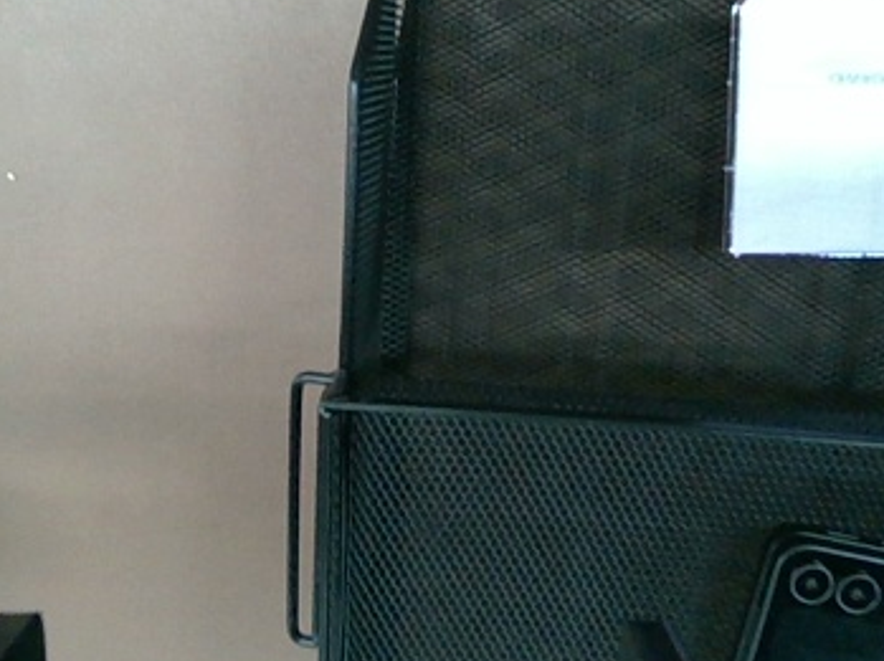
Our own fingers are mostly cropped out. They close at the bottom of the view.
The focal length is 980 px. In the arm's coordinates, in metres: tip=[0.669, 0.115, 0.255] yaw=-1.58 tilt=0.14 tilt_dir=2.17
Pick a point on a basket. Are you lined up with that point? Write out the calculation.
Basket: at (350, 436)
Spot straight below the gripper: (412, 412)
Error right in the picture ≈ -0.018 m
Error up in the picture ≈ -0.006 m
Picture right, in the arm's axes = (cos(yaw), sin(yaw)) = (cos(-1.58), sin(-1.58)) = (-0.009, -1.000)
Picture up, in the arm's axes = (-sin(yaw), cos(yaw)) = (1.000, -0.009)
Move = error right × picture right + error up × picture up = -0.018 × (-0.009, -1.000) + (-0.006) × (1.000, -0.009) = (-0.006, 0.018) m
Target = tip + move = (0.669, 0.115) + (-0.006, 0.018) = (0.663, 0.133) m
Distance to move = √((-0.006)² + 0.018²) = 0.019 m
Lined up (within 0.02 m)? 0.019 < 0.02, so yes
